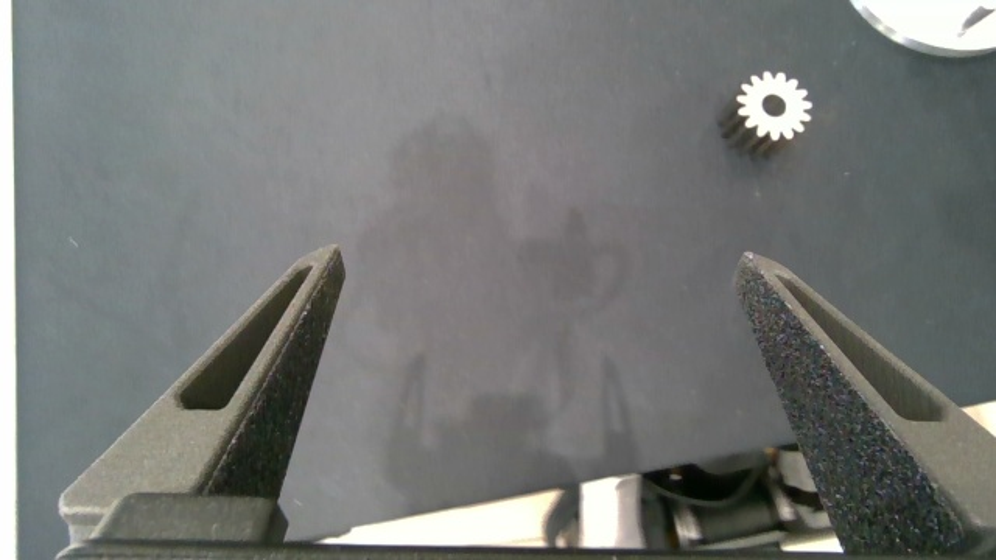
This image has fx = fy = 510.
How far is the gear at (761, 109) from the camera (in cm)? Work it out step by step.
Actual span ≈ 4.1 cm
Edge pixels: (741, 86), (787, 140)
Apparent span = √((787 − 741)² + (140 − 86)²) = 71 px
Distance = focal length × actual span ÷ apparent span = 510 × 4.1 ÷ 71 = 29.5 cm
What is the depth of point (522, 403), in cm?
28.0
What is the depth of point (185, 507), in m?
0.06
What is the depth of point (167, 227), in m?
0.30
